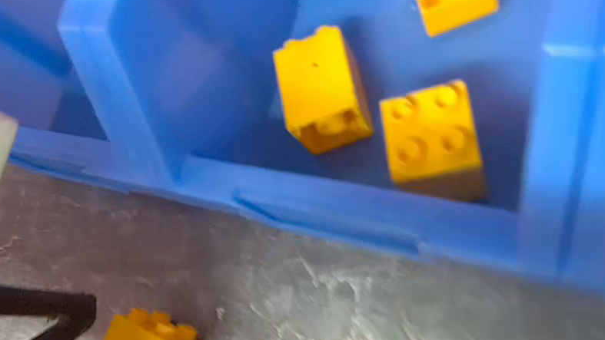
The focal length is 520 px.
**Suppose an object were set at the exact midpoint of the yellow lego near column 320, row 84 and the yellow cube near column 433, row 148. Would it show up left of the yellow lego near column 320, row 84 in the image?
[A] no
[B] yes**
A

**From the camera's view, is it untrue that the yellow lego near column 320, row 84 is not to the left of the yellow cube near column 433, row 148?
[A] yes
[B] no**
A

